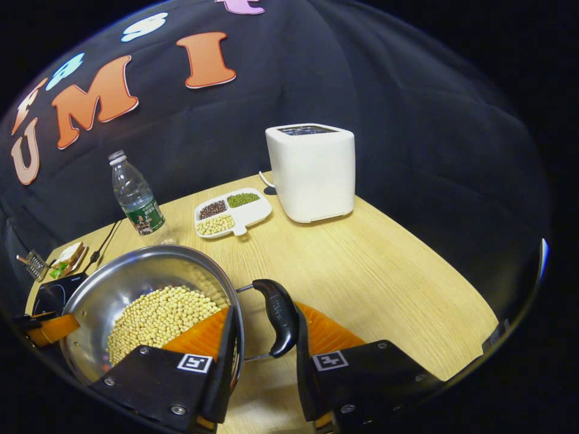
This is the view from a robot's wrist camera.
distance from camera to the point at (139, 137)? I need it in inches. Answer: 15.7
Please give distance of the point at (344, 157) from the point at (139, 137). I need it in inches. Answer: 22.5
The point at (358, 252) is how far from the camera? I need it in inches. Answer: 9.6
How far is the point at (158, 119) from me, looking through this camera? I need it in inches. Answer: 15.8
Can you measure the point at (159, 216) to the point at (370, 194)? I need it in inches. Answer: 27.2
